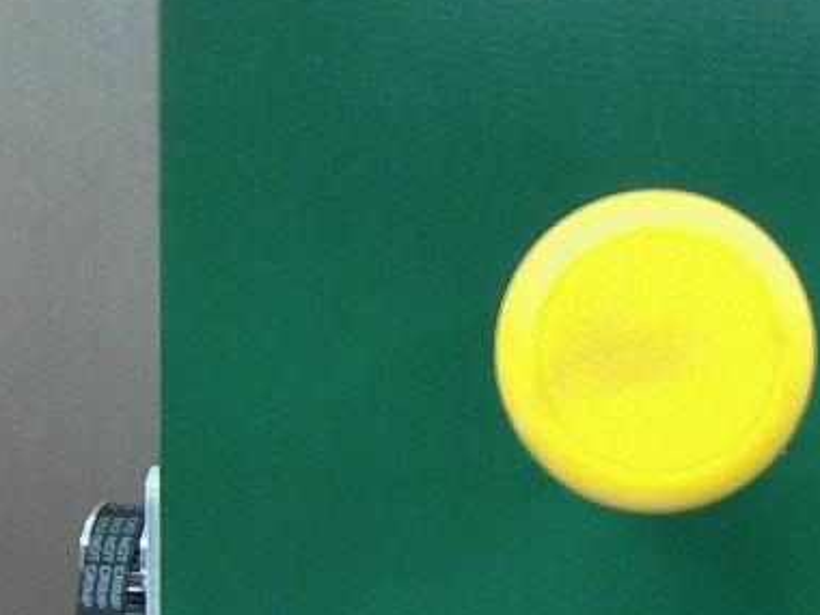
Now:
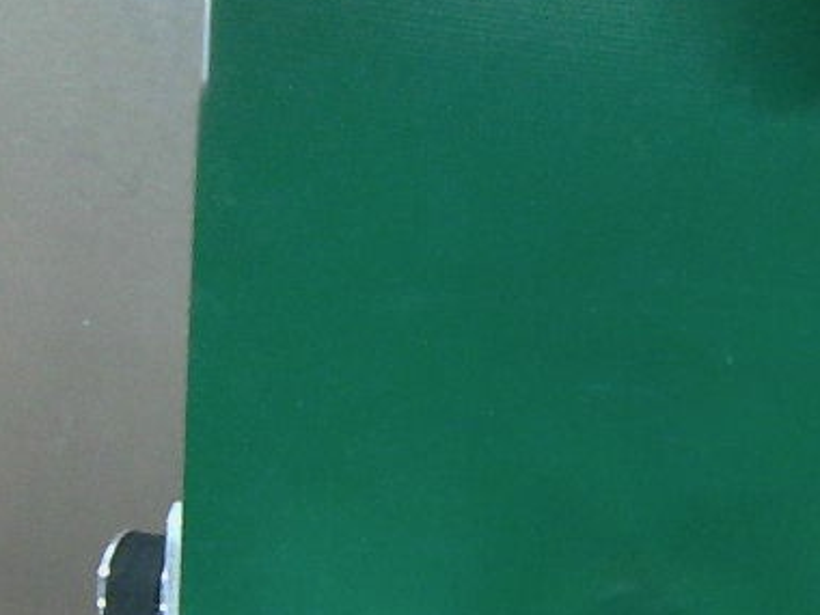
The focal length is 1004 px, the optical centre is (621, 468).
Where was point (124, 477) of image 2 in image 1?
[97, 457]
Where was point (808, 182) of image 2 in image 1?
[712, 155]
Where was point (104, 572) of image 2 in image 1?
[84, 542]
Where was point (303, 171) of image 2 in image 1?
[257, 159]
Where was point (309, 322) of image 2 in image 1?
[268, 296]
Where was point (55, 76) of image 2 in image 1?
[16, 81]
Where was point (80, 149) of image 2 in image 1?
[44, 149]
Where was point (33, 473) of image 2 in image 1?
[11, 457]
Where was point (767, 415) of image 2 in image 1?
hidden
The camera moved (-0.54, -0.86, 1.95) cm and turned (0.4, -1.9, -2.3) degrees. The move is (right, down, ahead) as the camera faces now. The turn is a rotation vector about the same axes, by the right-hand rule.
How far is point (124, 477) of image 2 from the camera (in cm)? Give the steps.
Match in image 1: (97, 457)
Lens distortion: small
With the camera's turn undone = (97, 457) rotated by (-0.4, 1.9, 2.3) degrees = (139, 444)
Shift in y = 444 − 477 = -33 px
Pixels from centre = 444 − 468 = -24 px
Depth = (focal length × move down − pixels from centre × move ahead) / shift = (1004 × (-0.86) − (-24) × 1.95) / (-33) = (-863.44 − (-46.8)) / (-33) = -816.64 / (-33) = 24.7 cm
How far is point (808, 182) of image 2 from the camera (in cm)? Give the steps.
Match in image 1: (712, 155)
Lens distortion: small
With the camera's turn undone = (712, 155) rotated by (-0.4, 1.9, 2.3) degrees = (758, 166)
Shift in x = 758 − 808 = -50 px
Pixels from centre = 758 − 621 = 137 px
Depth = (focal length × move right − pixels from centre × move ahead) / shift = (1004 × (-0.54) − 137 × 1.95) / (-50) = (-542.16 − 267.15) / (-50) = -809.31 / (-50) = 16.2 cm
